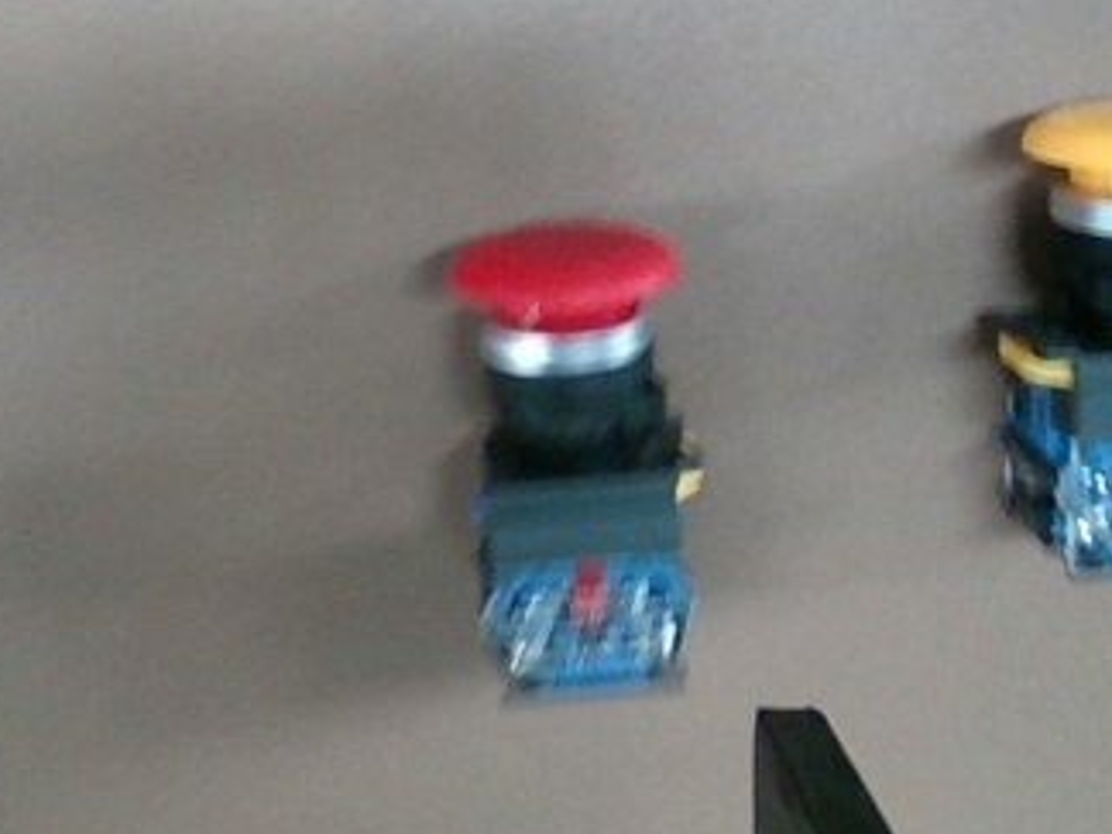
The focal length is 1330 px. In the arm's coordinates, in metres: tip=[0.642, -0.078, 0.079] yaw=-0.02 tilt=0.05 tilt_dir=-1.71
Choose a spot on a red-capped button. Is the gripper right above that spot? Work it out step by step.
Red-capped button: at (585, 272)
Spot straight below the gripper: (391, 492)
Error right in the image ≈ 0.033 m
Error up in the image ≈ 0.047 m
Image right, in the arm's axes = (cos(yaw), sin(yaw)) = (cos(-0.02), sin(-0.02)) = (1.000, -0.020)
Image up, in the arm's axes = (-sin(yaw), cos(yaw)) = (0.020, 1.000)
Move = error right × image right + error up × image up = 0.033 × (1.000, -0.020) + 0.047 × (0.020, 1.000) = (0.034, 0.046) m
Target = tip + move = (0.642, -0.078) + (0.034, 0.046) = (0.676, -0.032) m
Distance to move = √(0.034² + 0.046²) = 0.057 m
Lined up (within 0.02 m)? 0.057 ≥ 0.02, so no
